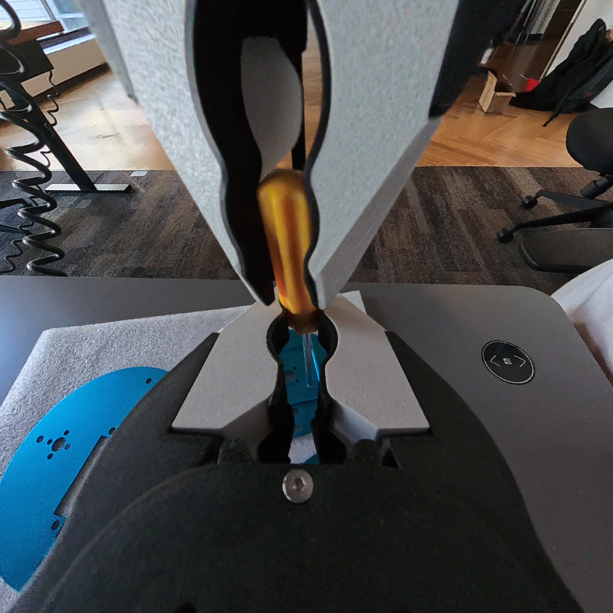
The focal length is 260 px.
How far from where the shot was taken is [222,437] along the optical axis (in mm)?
63

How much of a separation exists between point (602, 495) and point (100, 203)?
2247 mm

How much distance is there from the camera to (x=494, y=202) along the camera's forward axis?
150.7 cm

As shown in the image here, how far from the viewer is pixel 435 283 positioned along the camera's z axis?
1159mm

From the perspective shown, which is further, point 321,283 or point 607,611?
point 607,611

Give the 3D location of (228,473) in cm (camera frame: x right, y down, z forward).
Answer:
(-1.6, 3.4, 5.2)

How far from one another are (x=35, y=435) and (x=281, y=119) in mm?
244

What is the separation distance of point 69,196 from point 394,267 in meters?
2.12

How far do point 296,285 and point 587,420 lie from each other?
0.22 m

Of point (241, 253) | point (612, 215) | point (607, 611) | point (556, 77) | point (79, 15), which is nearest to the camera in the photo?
point (241, 253)

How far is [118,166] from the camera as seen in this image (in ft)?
6.35

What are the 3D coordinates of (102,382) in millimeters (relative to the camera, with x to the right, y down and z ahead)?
(-153, 57, 192)

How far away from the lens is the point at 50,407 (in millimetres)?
185

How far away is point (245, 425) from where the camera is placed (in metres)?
0.07

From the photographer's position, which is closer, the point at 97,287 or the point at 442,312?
the point at 442,312

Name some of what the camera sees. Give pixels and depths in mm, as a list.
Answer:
- blue round plate [63, 464]: 161 mm
- orange-handled screwdriver [287, 245]: 78 mm
- grey desk [524, 434]: 164 mm
- small blue bracket [298, 374]: 187 mm

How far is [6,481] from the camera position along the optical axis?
0.515 ft

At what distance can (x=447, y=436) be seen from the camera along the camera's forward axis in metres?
0.06
